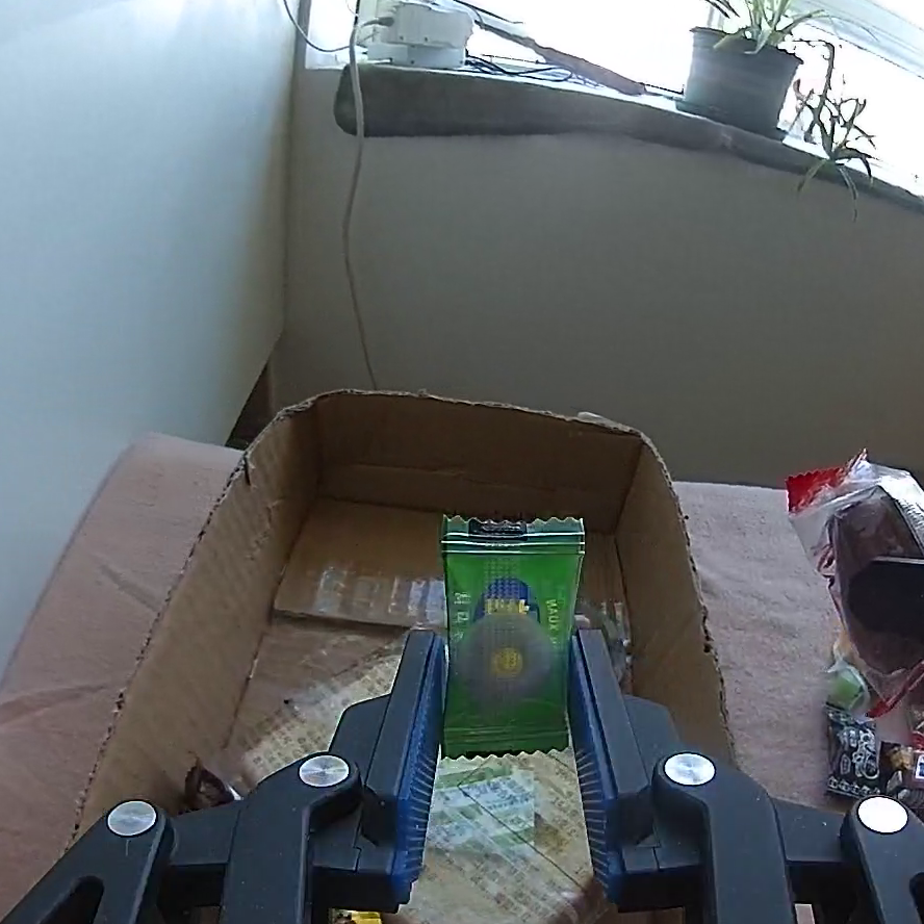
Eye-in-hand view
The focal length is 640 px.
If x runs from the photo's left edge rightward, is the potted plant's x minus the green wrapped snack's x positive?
yes
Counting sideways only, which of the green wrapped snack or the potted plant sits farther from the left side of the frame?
the potted plant
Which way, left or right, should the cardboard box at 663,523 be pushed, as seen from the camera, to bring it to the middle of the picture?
left
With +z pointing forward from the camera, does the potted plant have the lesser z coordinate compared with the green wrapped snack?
no
